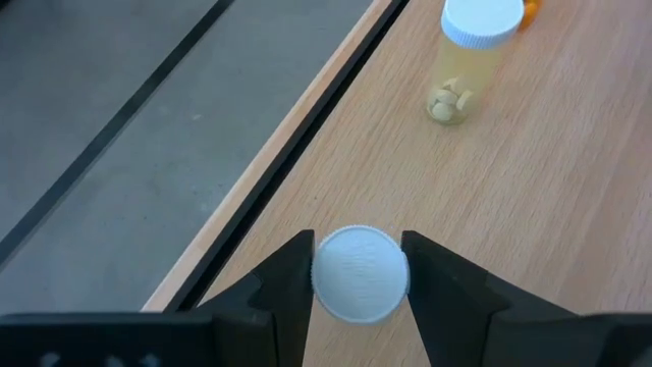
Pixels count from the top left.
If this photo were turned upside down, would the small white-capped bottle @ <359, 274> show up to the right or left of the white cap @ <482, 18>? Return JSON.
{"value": "right"}
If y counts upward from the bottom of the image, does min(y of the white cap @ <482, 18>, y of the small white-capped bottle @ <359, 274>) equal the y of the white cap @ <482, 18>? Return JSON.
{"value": "no"}
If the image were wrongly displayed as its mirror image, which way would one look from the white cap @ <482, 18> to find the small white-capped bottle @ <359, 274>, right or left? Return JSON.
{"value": "right"}
